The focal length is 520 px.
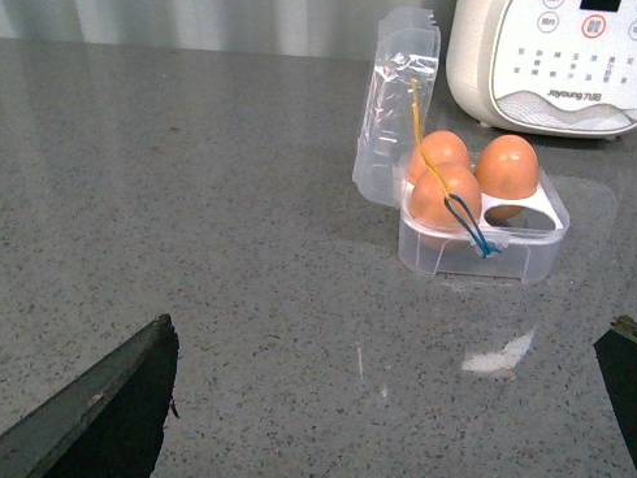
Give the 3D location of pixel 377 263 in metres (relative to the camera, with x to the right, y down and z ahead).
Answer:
(0.037, 0.015, 0.320)

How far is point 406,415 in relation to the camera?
0.228m

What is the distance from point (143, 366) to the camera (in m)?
0.086

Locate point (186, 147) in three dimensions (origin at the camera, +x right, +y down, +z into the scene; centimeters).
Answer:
(-11.5, -8.0, 45.8)

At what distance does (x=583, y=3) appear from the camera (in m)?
0.401

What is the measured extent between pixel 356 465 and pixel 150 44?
0.704m

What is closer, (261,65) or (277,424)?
(277,424)

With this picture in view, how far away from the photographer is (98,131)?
0.483 m

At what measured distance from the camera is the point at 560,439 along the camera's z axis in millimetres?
218

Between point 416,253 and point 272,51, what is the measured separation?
0.524 meters

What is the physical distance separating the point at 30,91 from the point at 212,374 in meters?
0.477

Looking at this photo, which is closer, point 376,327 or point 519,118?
point 376,327

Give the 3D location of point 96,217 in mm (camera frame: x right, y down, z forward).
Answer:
(-150, -15, 358)

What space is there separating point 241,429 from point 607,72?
0.409m

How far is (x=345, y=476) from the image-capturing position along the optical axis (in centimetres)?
20.4

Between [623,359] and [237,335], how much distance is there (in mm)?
202

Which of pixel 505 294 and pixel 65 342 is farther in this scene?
pixel 505 294

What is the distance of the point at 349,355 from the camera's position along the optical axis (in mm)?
256

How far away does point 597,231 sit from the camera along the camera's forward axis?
359 millimetres

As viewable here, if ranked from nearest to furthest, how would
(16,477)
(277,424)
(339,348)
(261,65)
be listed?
(16,477)
(277,424)
(339,348)
(261,65)

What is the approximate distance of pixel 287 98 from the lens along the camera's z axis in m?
0.580

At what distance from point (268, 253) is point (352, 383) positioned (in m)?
0.113

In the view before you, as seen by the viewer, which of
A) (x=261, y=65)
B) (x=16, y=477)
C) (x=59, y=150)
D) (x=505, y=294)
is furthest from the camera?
(x=261, y=65)
